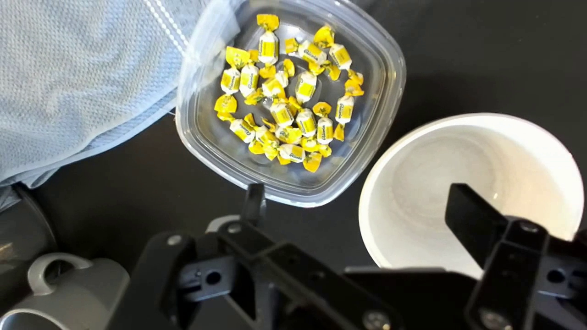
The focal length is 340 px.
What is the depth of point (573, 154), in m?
0.311
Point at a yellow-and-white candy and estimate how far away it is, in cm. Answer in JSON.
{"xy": [306, 79], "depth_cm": 29.7}
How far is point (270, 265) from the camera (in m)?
0.089
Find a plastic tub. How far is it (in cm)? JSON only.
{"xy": [296, 187], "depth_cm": 31.9}
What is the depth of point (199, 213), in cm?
38.4
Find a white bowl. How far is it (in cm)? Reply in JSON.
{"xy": [486, 150], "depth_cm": 30.7}
